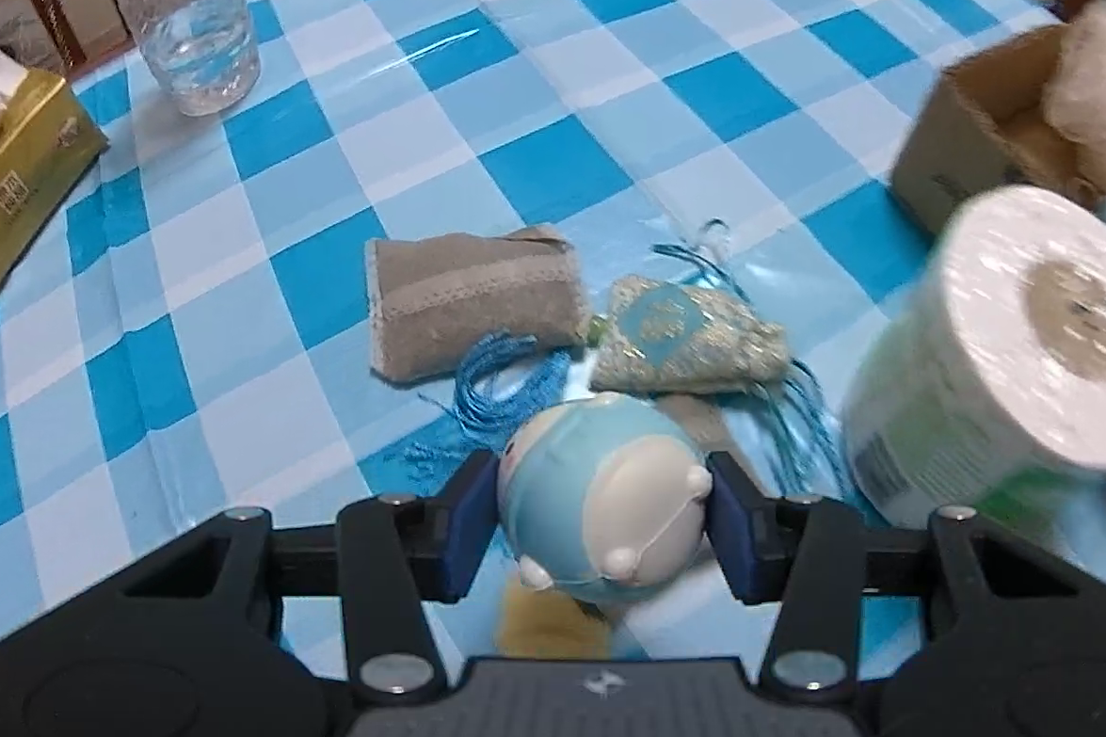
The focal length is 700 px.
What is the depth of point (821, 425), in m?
0.268
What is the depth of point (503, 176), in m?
0.332
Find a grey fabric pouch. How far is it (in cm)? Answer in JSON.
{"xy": [440, 294], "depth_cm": 27.3}
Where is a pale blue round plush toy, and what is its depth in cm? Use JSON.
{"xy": [602, 485], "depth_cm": 12.6}
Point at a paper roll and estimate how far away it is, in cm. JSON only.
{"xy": [1032, 366], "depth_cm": 17.4}
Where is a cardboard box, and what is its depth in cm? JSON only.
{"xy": [985, 133], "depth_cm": 25.7}
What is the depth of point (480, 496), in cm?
12.7
